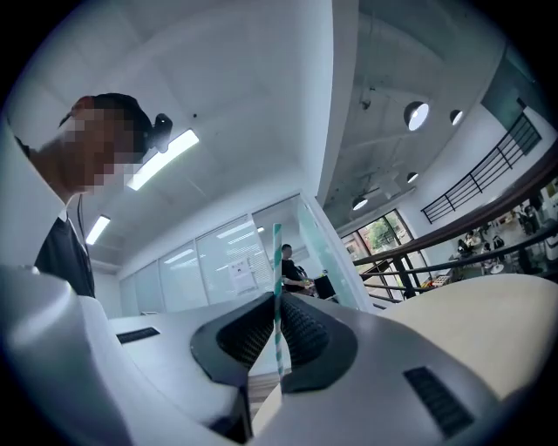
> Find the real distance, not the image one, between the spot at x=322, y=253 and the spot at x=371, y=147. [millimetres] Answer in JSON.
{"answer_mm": 3725}
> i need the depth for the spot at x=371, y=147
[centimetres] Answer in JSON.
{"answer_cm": 324.4}
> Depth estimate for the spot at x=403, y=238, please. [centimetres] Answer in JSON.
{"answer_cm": 485.0}
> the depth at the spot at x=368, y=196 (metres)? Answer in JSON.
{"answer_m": 3.863}
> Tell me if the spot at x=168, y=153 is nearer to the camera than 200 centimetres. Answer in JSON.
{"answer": true}
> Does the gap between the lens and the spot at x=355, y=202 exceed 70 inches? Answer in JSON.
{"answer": true}
